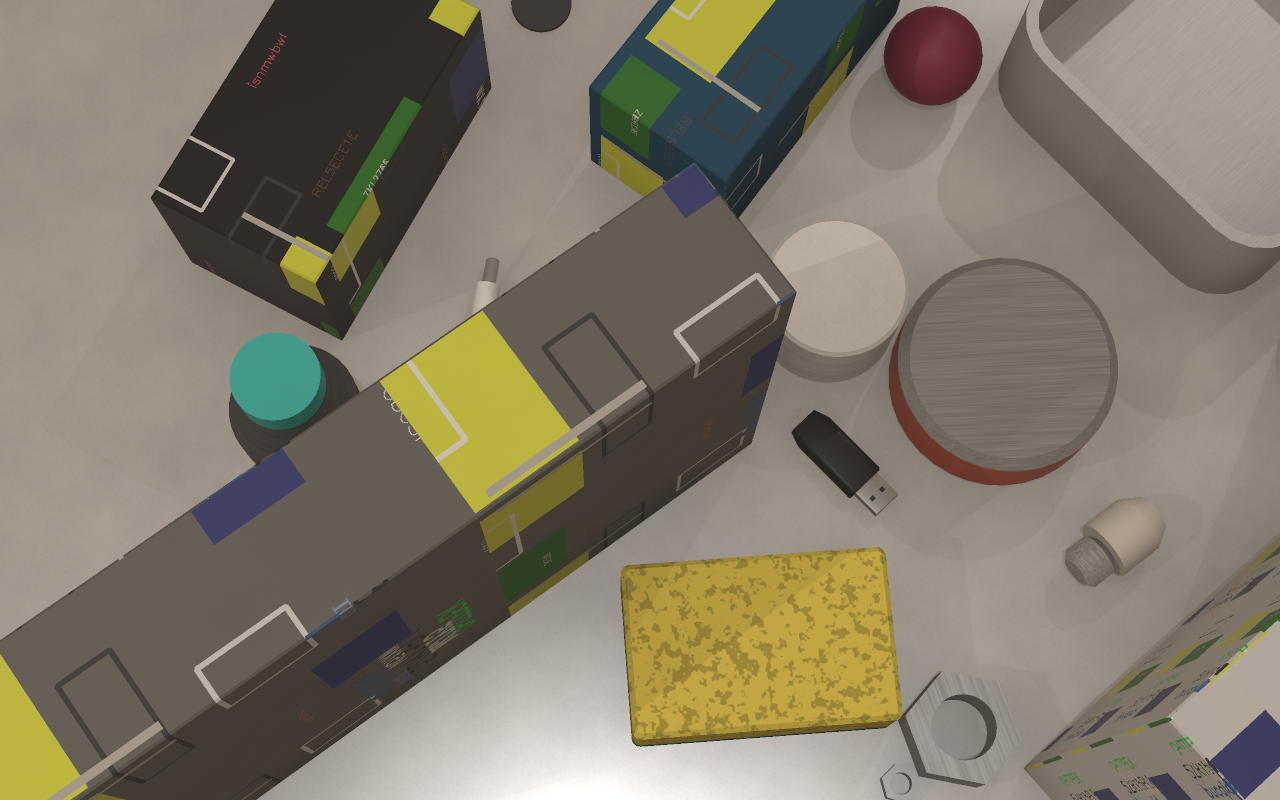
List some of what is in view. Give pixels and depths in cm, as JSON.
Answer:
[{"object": "sponge", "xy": [759, 646], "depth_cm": 74.2}, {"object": "nut", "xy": [993, 717], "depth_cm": 75.4}]

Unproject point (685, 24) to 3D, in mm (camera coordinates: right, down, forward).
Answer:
(17, -141, 758)

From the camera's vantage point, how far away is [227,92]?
749mm

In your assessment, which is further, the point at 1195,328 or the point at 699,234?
the point at 1195,328

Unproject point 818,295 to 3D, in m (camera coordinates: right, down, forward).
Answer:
(0.068, -0.040, 0.770)

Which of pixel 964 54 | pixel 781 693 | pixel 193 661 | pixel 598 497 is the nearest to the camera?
pixel 193 661

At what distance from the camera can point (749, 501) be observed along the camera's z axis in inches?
31.16

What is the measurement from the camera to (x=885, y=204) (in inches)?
32.40

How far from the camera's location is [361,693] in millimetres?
710

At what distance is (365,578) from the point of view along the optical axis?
579 millimetres

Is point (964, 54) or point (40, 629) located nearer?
point (40, 629)

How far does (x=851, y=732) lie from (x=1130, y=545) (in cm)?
12.8

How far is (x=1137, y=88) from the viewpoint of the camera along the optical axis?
2.736 ft

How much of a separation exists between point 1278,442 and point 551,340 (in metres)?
0.35

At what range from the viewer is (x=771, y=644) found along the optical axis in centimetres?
74.2

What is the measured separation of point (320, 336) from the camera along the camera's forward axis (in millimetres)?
806

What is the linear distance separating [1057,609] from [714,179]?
0.703 ft

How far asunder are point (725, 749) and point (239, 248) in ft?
0.86
